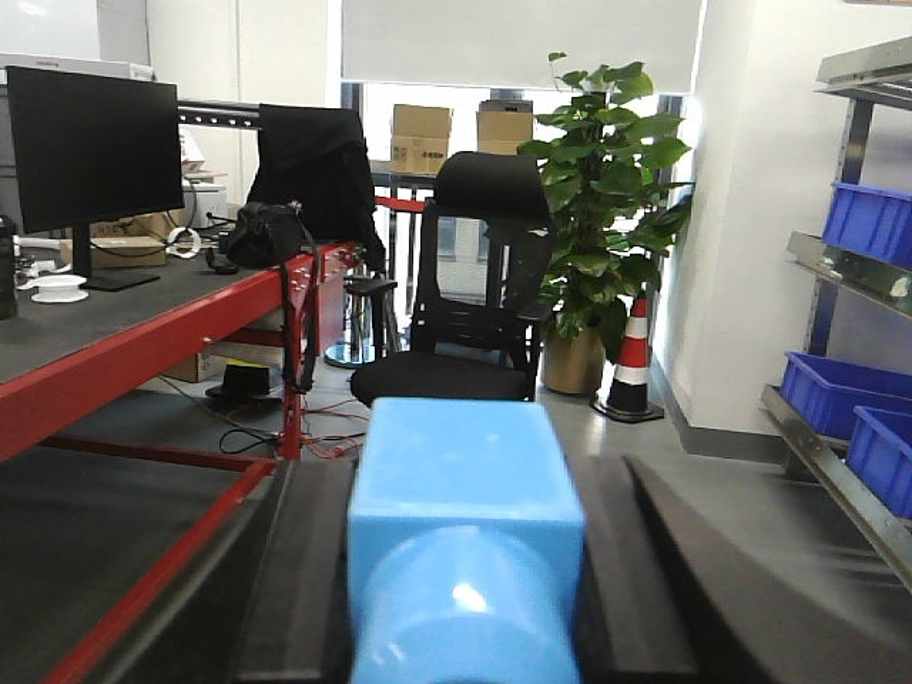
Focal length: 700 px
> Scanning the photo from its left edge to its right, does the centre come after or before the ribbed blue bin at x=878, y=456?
Before.
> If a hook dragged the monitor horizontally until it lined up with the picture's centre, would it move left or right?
Right.
